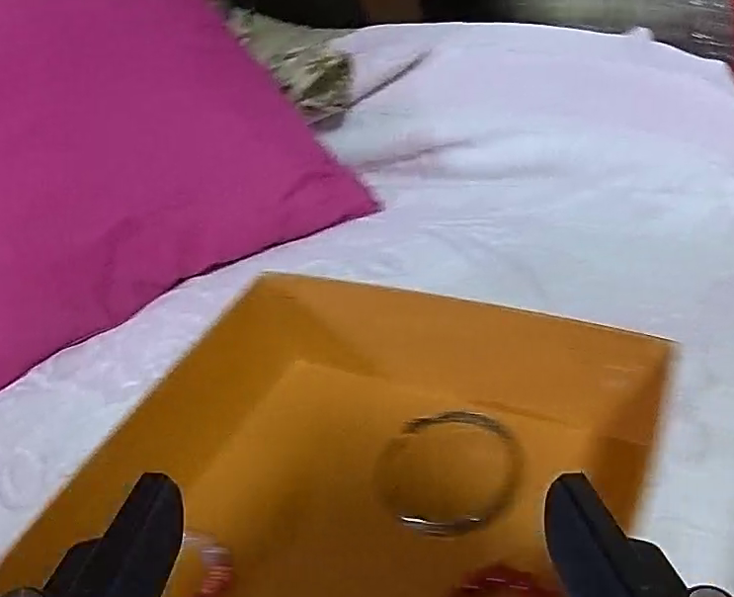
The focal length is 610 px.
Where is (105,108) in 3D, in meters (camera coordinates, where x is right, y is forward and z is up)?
(-0.198, 0.414, 0.146)

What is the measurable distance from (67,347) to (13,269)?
0.072m

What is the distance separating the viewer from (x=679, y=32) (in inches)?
31.80

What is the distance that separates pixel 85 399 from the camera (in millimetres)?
354

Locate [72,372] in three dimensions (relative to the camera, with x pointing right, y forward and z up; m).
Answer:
(-0.202, 0.380, -0.049)

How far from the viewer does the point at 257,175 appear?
17.75 inches

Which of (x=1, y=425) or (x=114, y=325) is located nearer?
(x=1, y=425)

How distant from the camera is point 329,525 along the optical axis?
24.1 cm

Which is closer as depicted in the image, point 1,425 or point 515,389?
point 515,389

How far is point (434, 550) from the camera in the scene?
0.222m

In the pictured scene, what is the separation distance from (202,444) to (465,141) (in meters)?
0.378

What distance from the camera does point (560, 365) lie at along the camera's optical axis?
236mm

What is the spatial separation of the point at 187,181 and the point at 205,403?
0.208m

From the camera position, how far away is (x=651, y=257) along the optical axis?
36.3 cm

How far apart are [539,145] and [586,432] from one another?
32.9 centimetres

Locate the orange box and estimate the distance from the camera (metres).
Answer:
[203,407], 0.275 metres

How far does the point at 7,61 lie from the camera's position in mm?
397

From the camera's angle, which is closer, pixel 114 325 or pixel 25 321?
pixel 25 321
